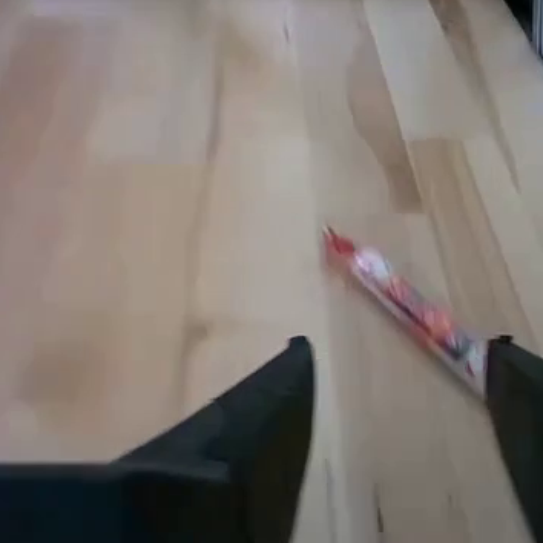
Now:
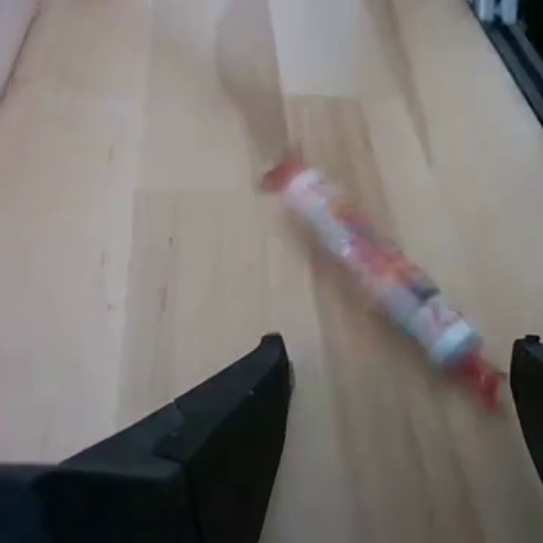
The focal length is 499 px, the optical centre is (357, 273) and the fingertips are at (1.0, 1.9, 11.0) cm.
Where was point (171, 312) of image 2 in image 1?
[353, 291]
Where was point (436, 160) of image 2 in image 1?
[522, 186]
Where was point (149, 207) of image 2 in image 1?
[325, 224]
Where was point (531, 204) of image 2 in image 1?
out of view
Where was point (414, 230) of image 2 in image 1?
[510, 242]
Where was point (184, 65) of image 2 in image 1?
[328, 113]
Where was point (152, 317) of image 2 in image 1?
[342, 294]
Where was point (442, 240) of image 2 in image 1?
[530, 250]
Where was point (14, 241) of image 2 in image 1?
[245, 244]
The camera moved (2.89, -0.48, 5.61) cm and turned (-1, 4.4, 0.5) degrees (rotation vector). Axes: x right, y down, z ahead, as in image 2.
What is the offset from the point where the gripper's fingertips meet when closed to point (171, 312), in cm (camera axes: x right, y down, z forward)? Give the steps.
Match in image 1: (353, 291)
Lens distortion: small
With the camera's turn undone = (353, 291) rotated by (1, -4.4, -0.5) degrees = (315, 283)
Disparity in x = 315 − 171 = 144 px
Pixels from centre = 315 − 357 = -42 px
Depth = (focal length × move right − pixels from centre × move ahead) ÷ disparity = (499 × 2.89 − (-42) × 5.61) ÷ 144 = (1442.11 − (-235.62)) ÷ 144 = 1677.73 ÷ 144 = 11.7 cm
Right of the camera = (x − centre x) × depth ÷ focal length = (171 − 357) × 11.7 ÷ 499 = -4.4 cm
Down from the camera = (y − centre y) × depth ÷ focal length = (312 − 273) × 11.7 ÷ 499 = 0.9 cm
Offset = (right, down, depth) − fingertips = (-4.4, 0.9, 11.7) − (1.0, 1.9, 11.0) = (-5.4, -1.0, 0.7) cm
Between the fingers? no
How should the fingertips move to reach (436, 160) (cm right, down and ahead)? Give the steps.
Match in image 1: (522, 186)
Lens distortion: small
With the camera's turn undone = (522, 186) rotated by (1, -4.4, -0.5) degrees = (480, 178)
Disparity in x = 480 − 436 = 44 px
Pixels from centre = 480 − 357 = 123 px
Depth = (focal length × move right − pixels from centre × move ahead) ÷ disparity = (499 × 2.89 − 123 × 5.61) ÷ 44 = (1442.11 − 690.03) ÷ 44 = 752.08 ÷ 44 = 17.1 cm
Right of the camera = (x − centre x) × depth ÷ focal length = (436 − 357) × 17.1 ÷ 499 = 2.7 cm
Down from the camera = (y − centre y) × depth ÷ focal length = (160 − 273) × 17.1 ÷ 499 = -3.9 cm
Offset = (right, down, depth) − fingertips = (2.7, -3.9, 17.1) − (1.0, 1.9, 11.0) = (1.7, -5.8, 6.1) cm
Between the fingers? no
